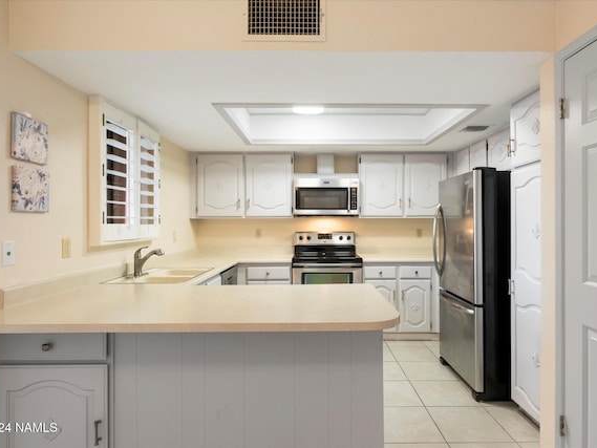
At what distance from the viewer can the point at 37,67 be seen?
6.07ft

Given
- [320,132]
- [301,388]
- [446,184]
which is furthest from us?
[320,132]

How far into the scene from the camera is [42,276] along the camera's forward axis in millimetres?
1865

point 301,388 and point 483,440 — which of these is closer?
point 301,388

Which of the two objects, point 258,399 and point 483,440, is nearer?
point 258,399

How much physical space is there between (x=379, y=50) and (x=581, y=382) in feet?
5.59

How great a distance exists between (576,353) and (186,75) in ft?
7.46

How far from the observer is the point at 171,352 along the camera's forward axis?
1.55 metres

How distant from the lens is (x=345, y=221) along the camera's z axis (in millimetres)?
4443

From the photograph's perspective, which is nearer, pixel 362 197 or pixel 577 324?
pixel 577 324

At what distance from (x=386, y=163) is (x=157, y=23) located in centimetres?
290

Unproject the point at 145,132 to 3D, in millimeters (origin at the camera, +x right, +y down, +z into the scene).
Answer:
(-1132, -676, 2788)

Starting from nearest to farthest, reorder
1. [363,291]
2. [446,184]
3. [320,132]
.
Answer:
[363,291] → [446,184] → [320,132]

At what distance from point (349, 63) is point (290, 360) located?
1.40 metres

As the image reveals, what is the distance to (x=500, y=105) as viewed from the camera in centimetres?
239

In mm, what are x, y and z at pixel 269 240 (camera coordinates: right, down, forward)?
(-348, 201, 4460)

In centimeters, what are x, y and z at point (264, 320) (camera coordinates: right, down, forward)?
(-13, 37, 141)

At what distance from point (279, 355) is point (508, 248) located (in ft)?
6.24

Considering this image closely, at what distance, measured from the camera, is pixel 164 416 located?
154 centimetres

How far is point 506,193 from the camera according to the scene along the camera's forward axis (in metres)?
2.58

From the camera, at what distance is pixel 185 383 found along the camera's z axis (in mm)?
1540

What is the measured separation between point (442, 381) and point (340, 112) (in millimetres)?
2544

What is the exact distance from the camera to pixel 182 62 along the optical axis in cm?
181
